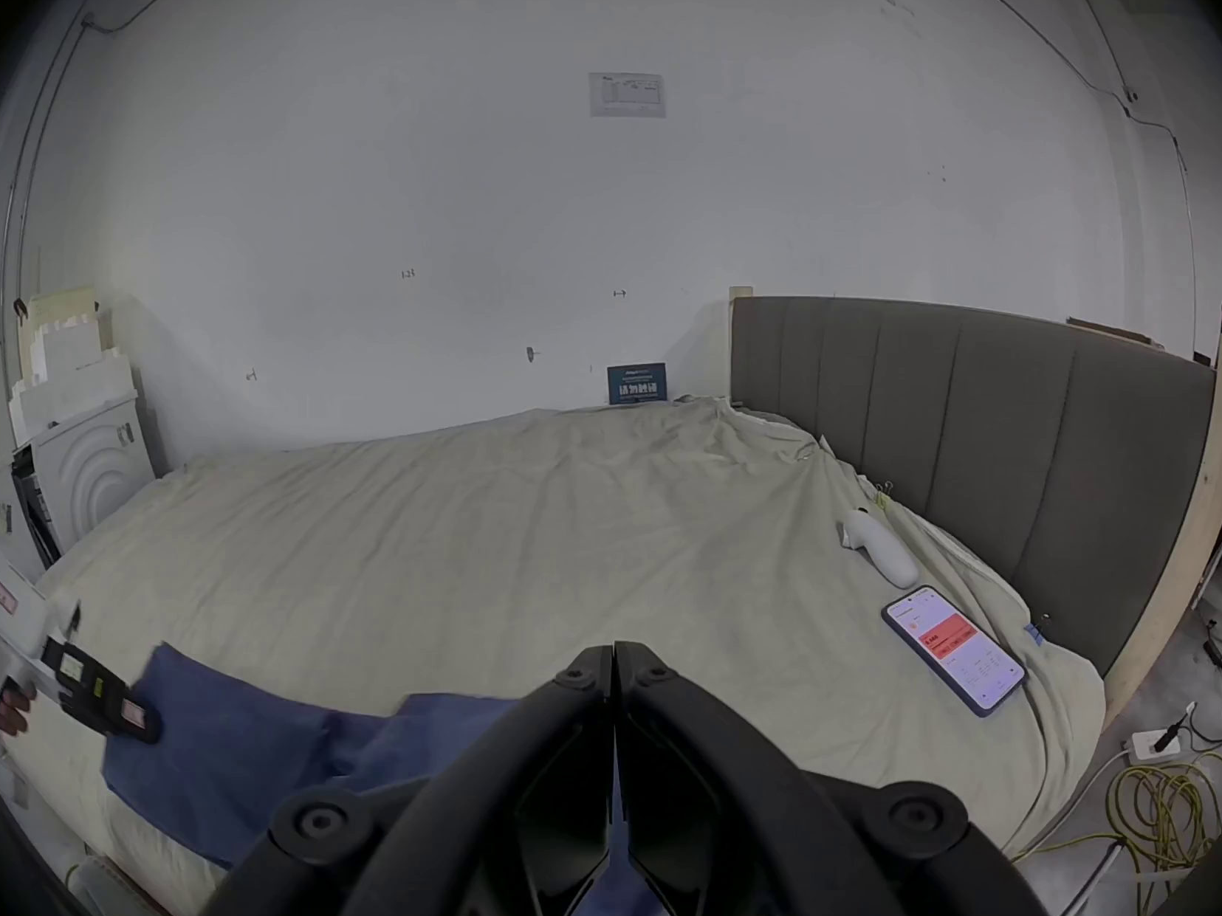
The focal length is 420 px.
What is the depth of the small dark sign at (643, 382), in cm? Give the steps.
Real size: about 17.3 cm
Edges: (609, 385), (665, 381)
Size in pixels = sqrt((665 - 609)^2 + (385 - 381)^2) = 56 px
Depth = focal length * real size / size in pixels = 420 * 17.3 / 56 = 129.8 cm
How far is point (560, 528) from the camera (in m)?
0.574
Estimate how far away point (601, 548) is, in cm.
52.4
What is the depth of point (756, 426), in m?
0.847
